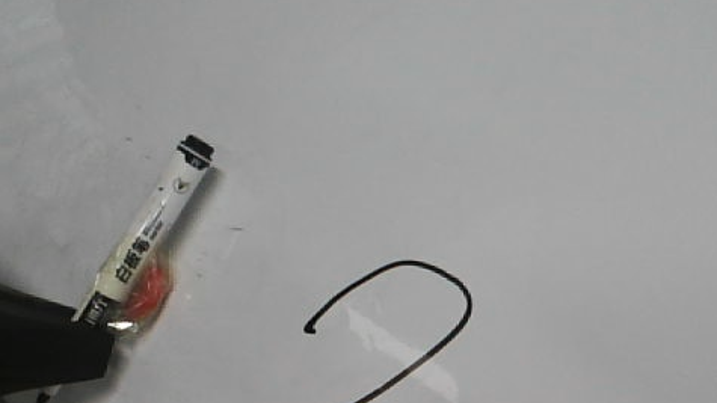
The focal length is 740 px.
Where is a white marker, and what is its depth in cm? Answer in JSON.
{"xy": [189, 165], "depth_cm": 32.2}
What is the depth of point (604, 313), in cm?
24.0
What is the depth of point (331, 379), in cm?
28.7
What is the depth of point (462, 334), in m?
0.264
